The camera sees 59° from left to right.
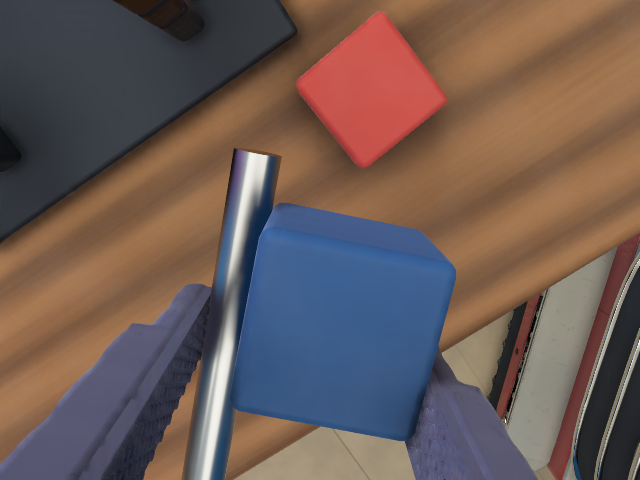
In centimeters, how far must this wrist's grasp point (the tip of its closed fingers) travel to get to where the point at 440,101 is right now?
15.0

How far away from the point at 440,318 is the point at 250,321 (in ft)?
0.167

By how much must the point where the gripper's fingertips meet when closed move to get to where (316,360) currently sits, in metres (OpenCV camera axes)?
(0.005, -0.002, -0.053)

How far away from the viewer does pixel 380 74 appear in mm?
284

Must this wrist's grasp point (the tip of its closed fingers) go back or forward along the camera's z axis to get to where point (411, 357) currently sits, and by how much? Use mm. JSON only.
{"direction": "back", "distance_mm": 53}

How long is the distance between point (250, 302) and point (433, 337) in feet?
0.164

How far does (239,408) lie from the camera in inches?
6.11

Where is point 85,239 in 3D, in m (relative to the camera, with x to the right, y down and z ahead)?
(-0.146, 0.000, 0.349)

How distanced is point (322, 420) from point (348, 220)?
6.3cm

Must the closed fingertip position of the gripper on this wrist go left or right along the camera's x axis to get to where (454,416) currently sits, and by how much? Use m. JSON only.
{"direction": "right", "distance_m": 0.040}

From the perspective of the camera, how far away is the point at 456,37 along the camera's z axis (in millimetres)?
326

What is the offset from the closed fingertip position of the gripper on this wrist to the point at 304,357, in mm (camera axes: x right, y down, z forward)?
(2, -3, -54)

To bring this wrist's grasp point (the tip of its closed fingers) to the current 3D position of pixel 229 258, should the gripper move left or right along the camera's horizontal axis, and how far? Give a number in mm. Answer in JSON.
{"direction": "left", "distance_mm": 23}

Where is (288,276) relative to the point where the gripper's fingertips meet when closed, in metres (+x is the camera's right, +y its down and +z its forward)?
(-0.002, -0.025, -0.058)

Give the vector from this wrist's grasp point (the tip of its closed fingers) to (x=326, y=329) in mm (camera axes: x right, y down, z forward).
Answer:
(8, -11, -55)

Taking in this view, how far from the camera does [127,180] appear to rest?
341 millimetres

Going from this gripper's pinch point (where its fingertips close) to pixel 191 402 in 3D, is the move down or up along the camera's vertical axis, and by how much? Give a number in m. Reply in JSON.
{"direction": "down", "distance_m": 0.073}

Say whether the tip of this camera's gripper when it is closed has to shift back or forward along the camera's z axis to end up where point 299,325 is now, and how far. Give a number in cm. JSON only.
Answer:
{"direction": "back", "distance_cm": 5.5}

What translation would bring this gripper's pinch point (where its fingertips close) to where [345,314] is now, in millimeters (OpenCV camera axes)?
(13, -15, -56)

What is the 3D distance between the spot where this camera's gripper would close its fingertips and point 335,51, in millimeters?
151
